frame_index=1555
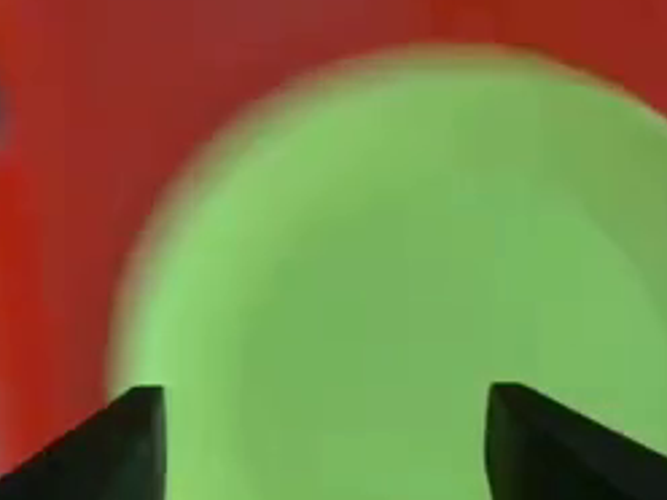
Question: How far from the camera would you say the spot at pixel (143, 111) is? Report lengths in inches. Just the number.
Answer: 15.8

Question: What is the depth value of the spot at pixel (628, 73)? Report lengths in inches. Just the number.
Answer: 14.1

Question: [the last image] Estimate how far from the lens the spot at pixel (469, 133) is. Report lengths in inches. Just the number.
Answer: 13.8

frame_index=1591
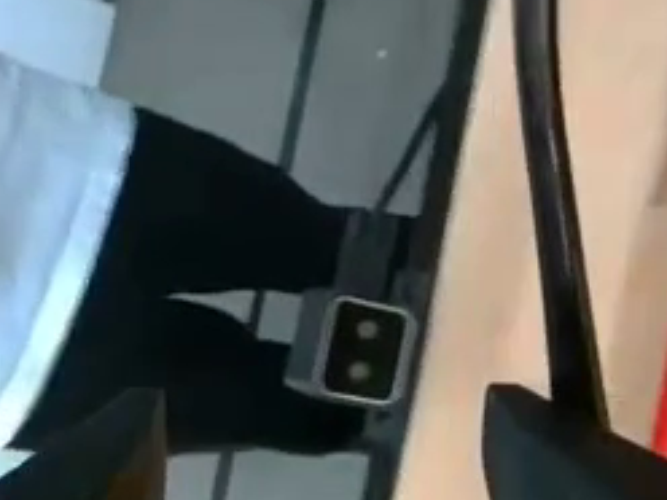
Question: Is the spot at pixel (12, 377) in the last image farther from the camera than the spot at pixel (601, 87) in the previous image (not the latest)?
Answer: Yes.

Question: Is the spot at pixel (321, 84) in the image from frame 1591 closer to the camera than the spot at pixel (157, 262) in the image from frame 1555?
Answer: No.

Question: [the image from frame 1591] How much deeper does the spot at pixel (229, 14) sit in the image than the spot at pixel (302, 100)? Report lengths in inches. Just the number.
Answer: 13.6

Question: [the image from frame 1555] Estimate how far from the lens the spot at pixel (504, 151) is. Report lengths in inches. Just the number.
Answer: 13.7

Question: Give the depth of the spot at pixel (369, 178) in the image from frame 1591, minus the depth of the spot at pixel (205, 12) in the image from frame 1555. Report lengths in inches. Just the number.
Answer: 49.9

